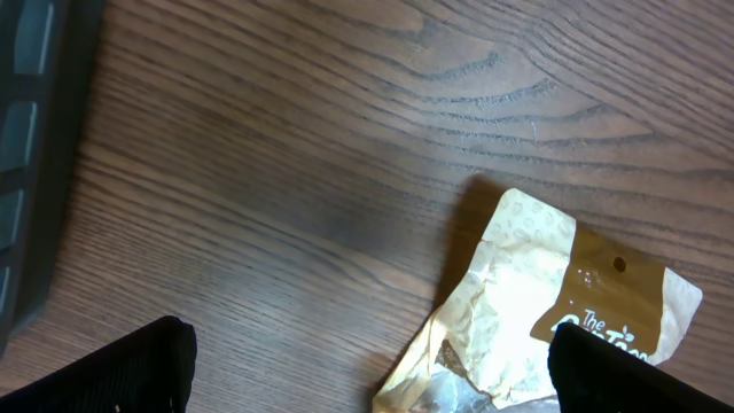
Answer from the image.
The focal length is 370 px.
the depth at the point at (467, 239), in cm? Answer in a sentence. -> Looking through the camera, the point at (467, 239) is about 20.5 centimetres away.
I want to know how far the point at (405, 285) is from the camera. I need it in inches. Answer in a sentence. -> The distance from the camera to the point at (405, 285) is 8.4 inches.
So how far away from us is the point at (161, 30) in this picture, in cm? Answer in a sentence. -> Seen from the camera, the point at (161, 30) lies at a depth of 17.5 centimetres.
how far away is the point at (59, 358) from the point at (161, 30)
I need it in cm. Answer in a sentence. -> Measured in 3D, the distance from the point at (161, 30) to the point at (59, 358) is 20.3 centimetres.
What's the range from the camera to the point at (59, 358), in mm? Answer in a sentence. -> In this image, the depth of the point at (59, 358) is roughly 224 millimetres.
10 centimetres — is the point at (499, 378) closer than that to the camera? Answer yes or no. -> no
